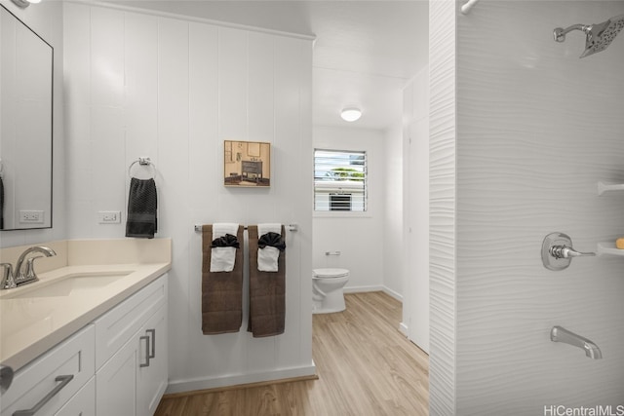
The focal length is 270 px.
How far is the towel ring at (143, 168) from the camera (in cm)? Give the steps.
Opposite edges: (127, 169), (155, 169)
Actual span ≈ 18.2 cm
Span in pixels = 155 - 127 = 28 px
Distance = focal length · actual span / span in pixels = 270 · 18.2 / 28 = 175.5 cm
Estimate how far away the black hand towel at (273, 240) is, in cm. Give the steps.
Opposite edges: (257, 241), (285, 244)
Actual span ≈ 19.3 cm
Span in pixels = √((285 - 257)² + (244 - 241)²) = 28 px
Distance = focal length · actual span / span in pixels = 270 · 19.3 / 28 = 186.1 cm
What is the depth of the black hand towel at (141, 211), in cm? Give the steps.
Opposite edges: (144, 179), (140, 237)
Actual span ≈ 37.2 cm
Span in pixels = √((144 - 140)² + (237 - 179)²) = 58 px
Distance = focal length · actual span / span in pixels = 270 · 37.2 / 58 = 173.2 cm
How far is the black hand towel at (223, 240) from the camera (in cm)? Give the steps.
Opposite edges: (211, 242), (239, 243)
Actual span ≈ 18.8 cm
Span in pixels = √((239 - 211)² + (243 - 242)²) = 28 px
Distance = focal length · actual span / span in pixels = 270 · 18.8 / 28 = 181.3 cm
